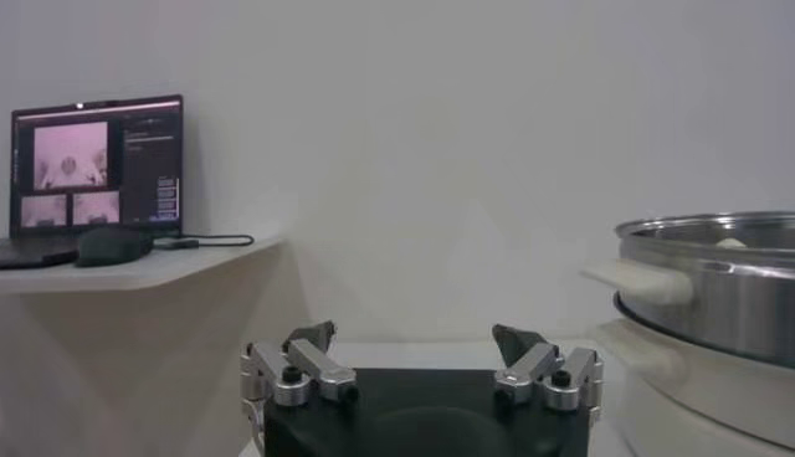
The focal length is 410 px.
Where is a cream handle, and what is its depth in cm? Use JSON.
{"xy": [655, 285], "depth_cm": 29.5}
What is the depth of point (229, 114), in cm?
74.1
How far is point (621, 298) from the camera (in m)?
0.380
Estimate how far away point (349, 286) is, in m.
0.730
